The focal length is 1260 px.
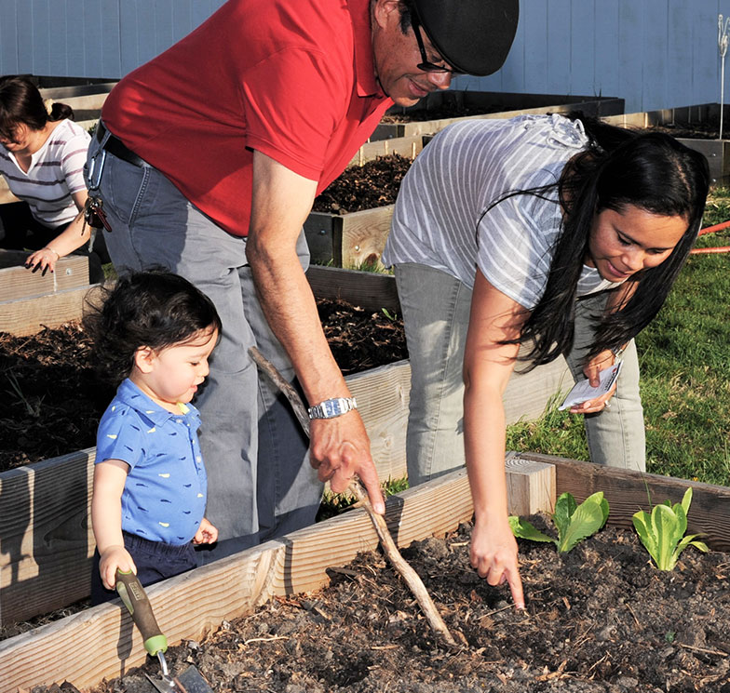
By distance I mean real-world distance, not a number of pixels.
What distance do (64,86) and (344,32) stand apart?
402 inches

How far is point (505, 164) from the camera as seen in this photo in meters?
2.63

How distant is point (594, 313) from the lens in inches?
119

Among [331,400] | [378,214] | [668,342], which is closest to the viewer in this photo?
[331,400]

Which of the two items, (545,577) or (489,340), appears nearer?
(489,340)

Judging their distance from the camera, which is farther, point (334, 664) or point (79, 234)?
point (79, 234)

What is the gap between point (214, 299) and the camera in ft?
9.77

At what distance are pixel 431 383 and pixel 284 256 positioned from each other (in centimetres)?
90

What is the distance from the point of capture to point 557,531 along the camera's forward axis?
122 inches

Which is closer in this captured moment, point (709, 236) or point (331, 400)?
point (331, 400)

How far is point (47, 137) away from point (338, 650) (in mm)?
3478

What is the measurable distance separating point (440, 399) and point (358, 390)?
0.73 metres

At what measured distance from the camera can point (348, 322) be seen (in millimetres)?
5160

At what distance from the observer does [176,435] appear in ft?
9.02

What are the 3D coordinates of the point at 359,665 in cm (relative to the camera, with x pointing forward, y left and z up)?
(248, 1, -62)

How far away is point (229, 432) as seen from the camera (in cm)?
304

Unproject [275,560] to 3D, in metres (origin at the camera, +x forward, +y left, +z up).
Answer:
(2.69, 0.19, -0.45)

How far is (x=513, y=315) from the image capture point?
241 centimetres

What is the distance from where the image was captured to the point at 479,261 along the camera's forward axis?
243 centimetres

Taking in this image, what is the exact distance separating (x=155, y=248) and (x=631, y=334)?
1.12 metres

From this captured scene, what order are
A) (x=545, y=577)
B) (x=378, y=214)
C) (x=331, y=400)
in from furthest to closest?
(x=378, y=214) → (x=545, y=577) → (x=331, y=400)

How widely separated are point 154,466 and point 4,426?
1.58 meters

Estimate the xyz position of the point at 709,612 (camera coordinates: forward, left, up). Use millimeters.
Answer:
(2678, -733, -567)
